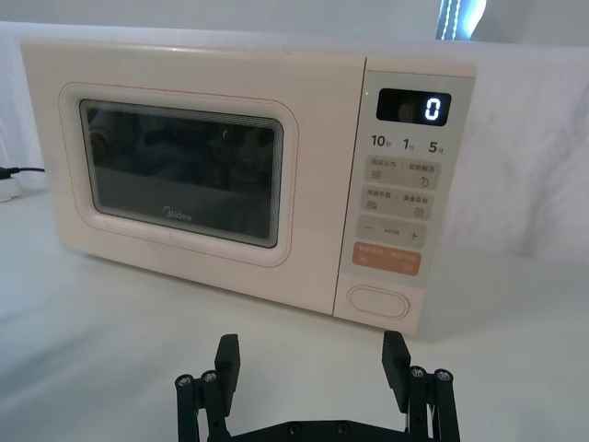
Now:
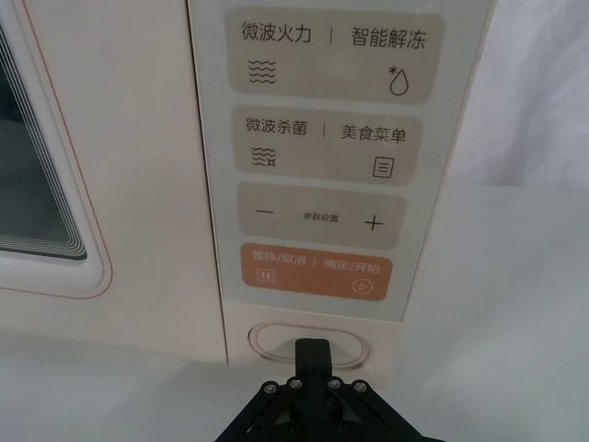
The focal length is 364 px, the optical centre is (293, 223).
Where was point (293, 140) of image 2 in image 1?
[384, 199]
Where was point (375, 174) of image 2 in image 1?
[415, 215]
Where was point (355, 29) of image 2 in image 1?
[411, 164]
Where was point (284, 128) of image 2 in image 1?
[382, 194]
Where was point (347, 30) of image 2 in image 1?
[408, 164]
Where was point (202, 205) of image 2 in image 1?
[341, 223]
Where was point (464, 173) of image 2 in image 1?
[488, 247]
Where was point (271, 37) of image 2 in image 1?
[381, 164]
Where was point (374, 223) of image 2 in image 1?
[414, 235]
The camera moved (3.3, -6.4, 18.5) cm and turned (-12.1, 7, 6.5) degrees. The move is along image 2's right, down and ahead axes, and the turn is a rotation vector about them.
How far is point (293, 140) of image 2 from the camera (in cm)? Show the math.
Same point in image 1: (384, 199)
Lens distortion: small
With the camera's turn undone = (384, 199) rotated by (12.1, -7, -6.5) degrees = (333, 113)
Parallax in x = 333 - 293 = 40 px
Pixels from centre = 333 - 293 = 40 px
Depth = (focal length · move right - pixels from centre · move ahead) / parallax = (364 · 3.3 - 40 · 18.5) / 40 = (1201.2 - 740) / 40 = 461.2 / 40 = 11.5 cm
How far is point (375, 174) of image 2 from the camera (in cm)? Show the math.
Same point in image 1: (415, 215)
Lens distortion: small
With the camera's turn undone = (415, 215) rotated by (12.1, -7, -6.5) degrees = (364, 127)
Parallax in y = 127 - 174 = -47 px
Pixels from centre = 127 - 223 = -96 px
Depth = (focal length · move down - pixels from centre · move ahead) / parallax = (364 · (-6.4) - (-96) · 18.5) / (-47) = (-2329.6 - (-1776)) / (-47) = -553.6 / (-47) = 11.8 cm
